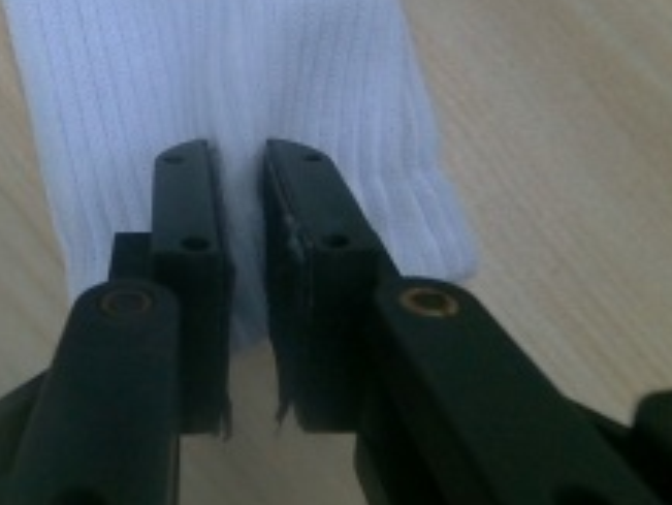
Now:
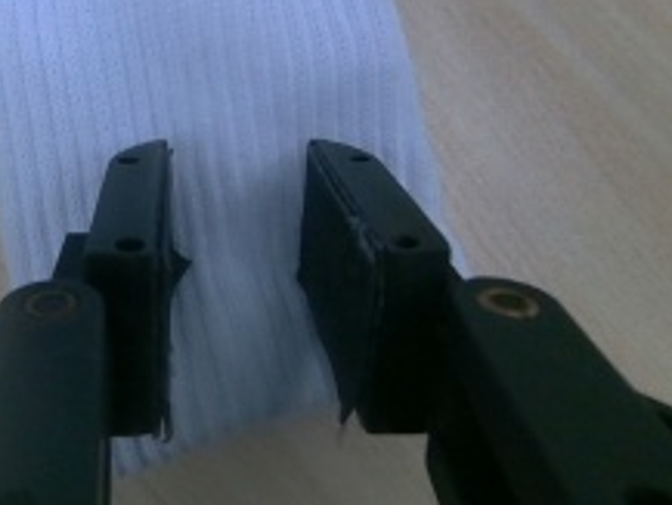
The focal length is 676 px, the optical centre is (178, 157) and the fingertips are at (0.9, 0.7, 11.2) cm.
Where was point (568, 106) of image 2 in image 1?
[583, 59]
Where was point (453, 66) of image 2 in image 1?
[473, 24]
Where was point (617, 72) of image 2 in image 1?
[628, 27]
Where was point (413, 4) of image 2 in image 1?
out of view
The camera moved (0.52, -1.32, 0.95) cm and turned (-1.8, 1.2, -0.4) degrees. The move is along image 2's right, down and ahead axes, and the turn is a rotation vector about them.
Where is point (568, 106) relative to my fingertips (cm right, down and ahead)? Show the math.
Same point in image 1: (583, 59)
Lens distortion: small
With the camera's turn undone = (583, 59) rotated by (1.8, -1.2, 0.4) degrees = (567, 41)
Disparity in y = 41 - 106 = -65 px
Pixels from centre = 41 - 157 = -116 px
Depth = (focal length * move down - pixels from centre * move ahead) / disparity = (676 * (-1.32) - (-116) * 0.95) / (-65) = (-892.32 - (-110.2)) / (-65) = -782.12 / (-65) = 12.0 cm
Right of the camera = (x - centre x) * depth / focal length = (568 - 178) * 12.0 / 676 = 6.9 cm
Down from the camera = (y - centre y) * depth / focal length = (106 - 157) * 12.0 / 676 = -0.9 cm
Offset = (right, down, depth) - fingertips = (6.9, -0.9, 12.0) - (0.9, 0.7, 11.2) = (6.0, -1.6, 0.8) cm
Between the fingers? no
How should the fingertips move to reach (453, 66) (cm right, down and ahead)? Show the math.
Same point in image 1: (473, 24)
Lens distortion: small
With the camera's turn undone = (473, 24) rotated by (1.8, -1.2, 0.4) degrees = (459, 5)
Disparity in y = 5 - 66 = -61 px
Pixels from centre = 5 - 157 = -152 px
Depth = (focal length * move down - pixels from centre * move ahead) / disparity = (676 * (-1.32) - (-152) * 0.95) / (-61) = (-892.32 - (-144.4)) / (-61) = -747.92 / (-61) = 12.3 cm
Right of the camera = (x - centre x) * depth / focal length = (453 - 178) * 12.3 / 676 = 5.0 cm
Down from the camera = (y - centre y) * depth / focal length = (66 - 157) * 12.3 / 676 = -1.7 cm
Offset = (right, down, depth) - fingertips = (5.0, -1.7, 12.3) - (0.9, 0.7, 11.2) = (4.1, -2.4, 1.1) cm
Between the fingers? no
